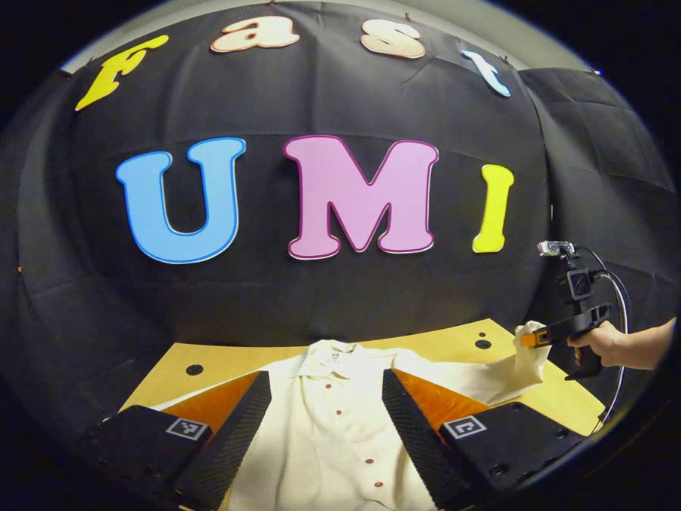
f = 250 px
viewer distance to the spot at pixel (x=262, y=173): 46.5 cm
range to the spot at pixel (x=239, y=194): 47.0 cm
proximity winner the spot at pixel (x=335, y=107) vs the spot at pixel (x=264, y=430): The spot at pixel (x=264, y=430)
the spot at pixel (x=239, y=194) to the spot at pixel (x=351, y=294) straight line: 38.0 cm
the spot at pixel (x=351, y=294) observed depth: 59.5 cm
